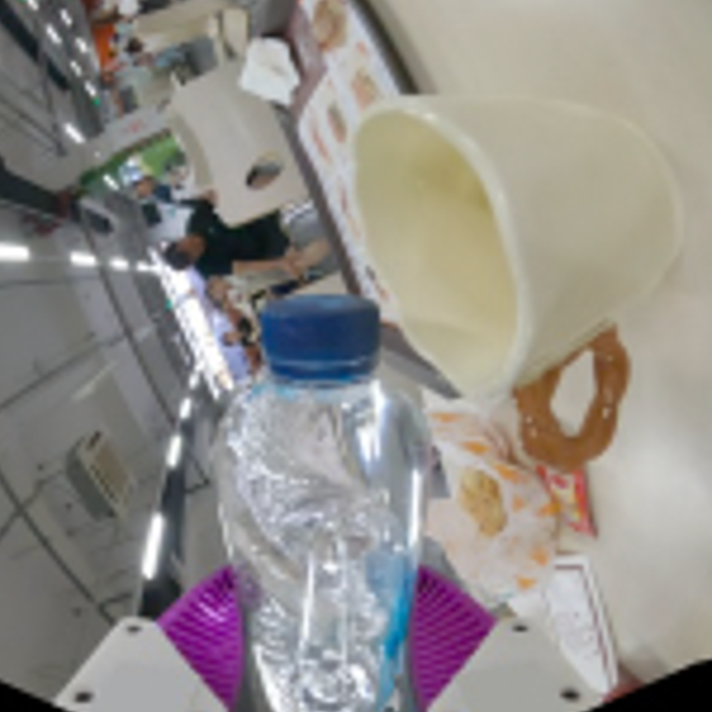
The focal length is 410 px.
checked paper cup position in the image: No checked paper cup visible
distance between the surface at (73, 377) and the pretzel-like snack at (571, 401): 228 inches
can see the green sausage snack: N
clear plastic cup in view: N
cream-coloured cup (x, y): (443, 234)
